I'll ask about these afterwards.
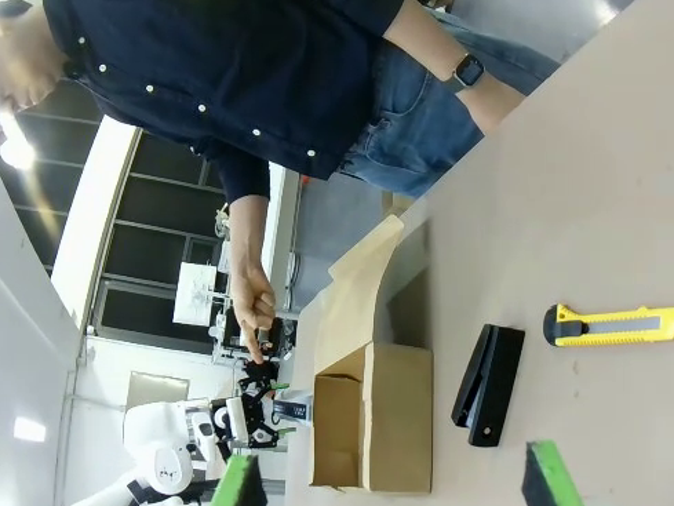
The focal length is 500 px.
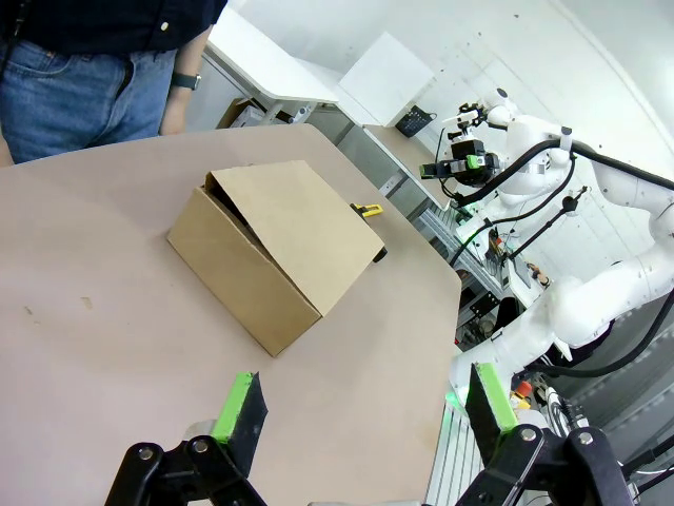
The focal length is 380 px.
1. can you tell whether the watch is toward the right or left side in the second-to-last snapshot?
right
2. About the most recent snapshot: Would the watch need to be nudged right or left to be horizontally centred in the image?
right
